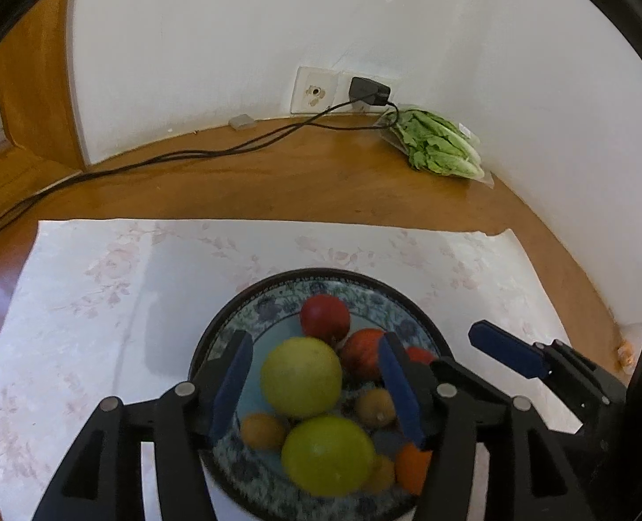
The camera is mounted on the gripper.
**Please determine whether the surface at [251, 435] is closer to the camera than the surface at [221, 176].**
Yes.

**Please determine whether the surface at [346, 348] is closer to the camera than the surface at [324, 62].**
Yes.

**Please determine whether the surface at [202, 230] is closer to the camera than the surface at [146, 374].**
No.

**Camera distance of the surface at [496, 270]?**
10.9 in.

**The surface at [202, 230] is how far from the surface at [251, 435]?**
6.7 in.

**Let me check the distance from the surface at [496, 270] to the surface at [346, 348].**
9.3 in.

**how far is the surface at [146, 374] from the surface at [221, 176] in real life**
8.7 in.

